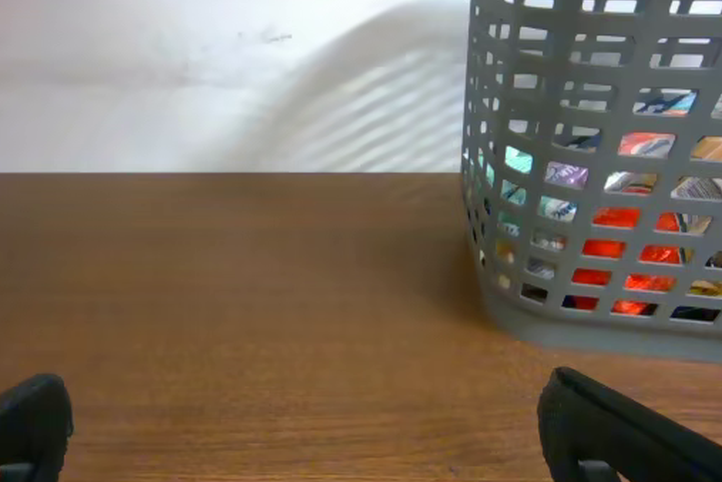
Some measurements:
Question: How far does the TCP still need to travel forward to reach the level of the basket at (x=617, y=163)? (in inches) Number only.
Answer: 6.7

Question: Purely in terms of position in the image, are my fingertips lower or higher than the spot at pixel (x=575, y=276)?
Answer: lower

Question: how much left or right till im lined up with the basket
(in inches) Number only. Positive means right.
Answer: +6.4

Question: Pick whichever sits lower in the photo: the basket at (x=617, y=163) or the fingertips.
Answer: the fingertips

